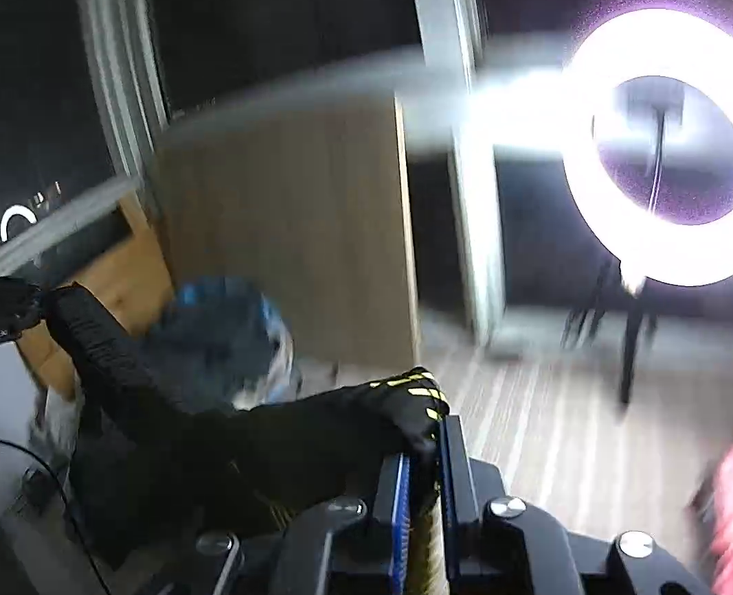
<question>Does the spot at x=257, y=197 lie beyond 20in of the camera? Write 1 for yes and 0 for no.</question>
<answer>1</answer>
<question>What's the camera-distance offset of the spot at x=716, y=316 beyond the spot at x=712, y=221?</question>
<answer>7.5in behind.</answer>
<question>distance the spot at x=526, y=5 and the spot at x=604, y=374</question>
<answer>Looks like 21.6in.</answer>
